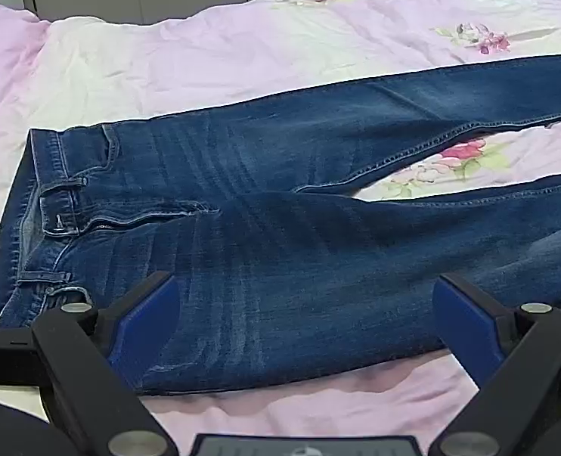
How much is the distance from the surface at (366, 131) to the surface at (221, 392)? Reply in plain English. From the surface at (366, 131) to the surface at (221, 392) it is 395 millimetres.
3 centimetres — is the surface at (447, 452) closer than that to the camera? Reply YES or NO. NO
